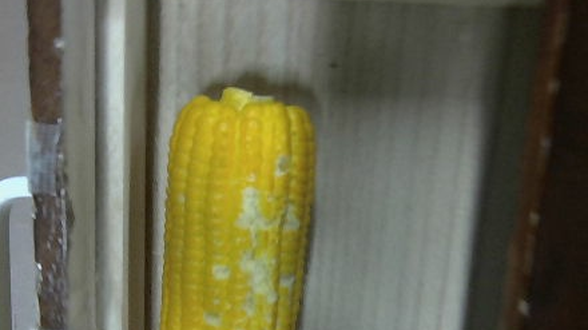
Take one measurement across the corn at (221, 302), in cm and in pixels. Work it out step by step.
Real size ≈ 4.8 cm
Opposite edges: (162, 299), (298, 308)
Size in the image = √((298 − 162)² + (308 − 299)²) = 136 px
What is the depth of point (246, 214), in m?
0.200
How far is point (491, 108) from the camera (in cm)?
25.0
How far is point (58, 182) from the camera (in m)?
0.179
